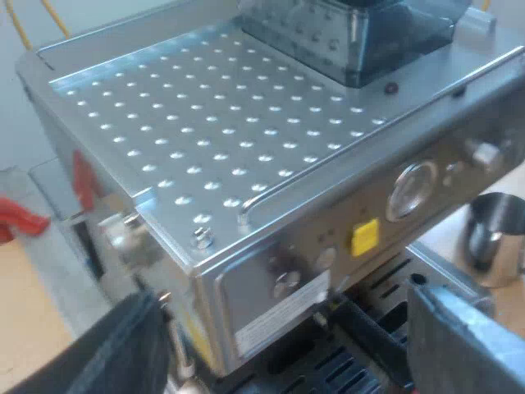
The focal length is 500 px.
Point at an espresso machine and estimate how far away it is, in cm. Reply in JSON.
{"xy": [246, 164], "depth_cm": 27.3}
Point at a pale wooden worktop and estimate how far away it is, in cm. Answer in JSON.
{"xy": [24, 312], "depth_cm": 60.4}
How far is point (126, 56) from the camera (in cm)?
36.2
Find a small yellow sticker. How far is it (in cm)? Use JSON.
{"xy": [365, 237], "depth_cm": 30.5}
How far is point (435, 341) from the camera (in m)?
0.101
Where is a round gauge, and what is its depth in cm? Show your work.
Position in the image: (413, 190)
Opposite edges: (392, 221), (429, 160)
Apparent span = √((429 - 392)² + (221 - 160)²) = 71 px
True span ≈ 4.4 cm
Depth = focal length · true span / apparent span = 500 · 4.4 / 71 = 31.0 cm
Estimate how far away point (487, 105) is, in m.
0.321
